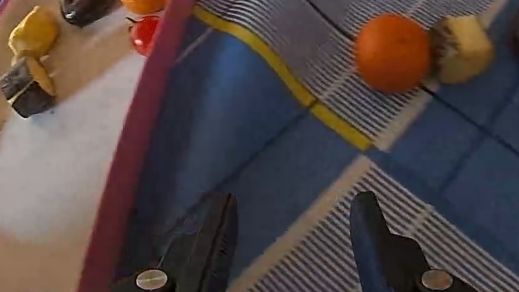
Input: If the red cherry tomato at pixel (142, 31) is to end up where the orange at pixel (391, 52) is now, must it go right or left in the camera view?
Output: Right.
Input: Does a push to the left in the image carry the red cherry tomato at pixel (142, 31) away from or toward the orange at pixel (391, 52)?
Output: Away from.
